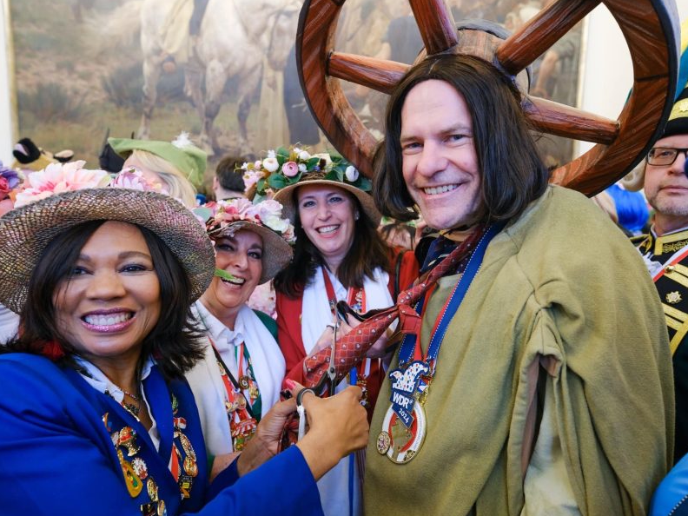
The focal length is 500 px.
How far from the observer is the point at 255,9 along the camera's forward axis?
282 inches

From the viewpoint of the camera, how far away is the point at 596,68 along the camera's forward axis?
22.7ft

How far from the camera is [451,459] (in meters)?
1.20

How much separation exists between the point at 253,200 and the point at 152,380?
1.83 metres

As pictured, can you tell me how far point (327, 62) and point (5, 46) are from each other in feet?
21.9

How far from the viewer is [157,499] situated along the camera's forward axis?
130cm

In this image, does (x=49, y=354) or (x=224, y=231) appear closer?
(x=49, y=354)

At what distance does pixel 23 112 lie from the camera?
21.5 feet

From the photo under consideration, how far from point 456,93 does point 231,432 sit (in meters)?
1.58

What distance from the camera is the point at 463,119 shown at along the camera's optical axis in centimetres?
137

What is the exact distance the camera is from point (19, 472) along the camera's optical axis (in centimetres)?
103

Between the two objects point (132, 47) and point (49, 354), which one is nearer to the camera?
point (49, 354)

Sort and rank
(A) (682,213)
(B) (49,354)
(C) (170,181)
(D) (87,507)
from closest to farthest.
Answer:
(D) (87,507), (B) (49,354), (A) (682,213), (C) (170,181)

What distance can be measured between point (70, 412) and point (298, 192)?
201cm

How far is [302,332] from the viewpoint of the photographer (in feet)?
8.68

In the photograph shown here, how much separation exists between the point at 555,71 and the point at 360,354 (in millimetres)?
6854

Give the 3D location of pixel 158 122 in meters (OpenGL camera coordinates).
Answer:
(-2.64, 1.92, -7.14)

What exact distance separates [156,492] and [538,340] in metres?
1.04

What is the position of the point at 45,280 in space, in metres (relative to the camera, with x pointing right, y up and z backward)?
(-0.76, -0.06, -1.27)

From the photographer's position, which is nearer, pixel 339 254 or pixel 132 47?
pixel 339 254

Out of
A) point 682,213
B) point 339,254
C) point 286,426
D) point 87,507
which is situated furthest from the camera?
point 339,254

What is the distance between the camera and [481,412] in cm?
117

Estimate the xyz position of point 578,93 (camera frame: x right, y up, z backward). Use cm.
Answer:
(331, 233, -702)
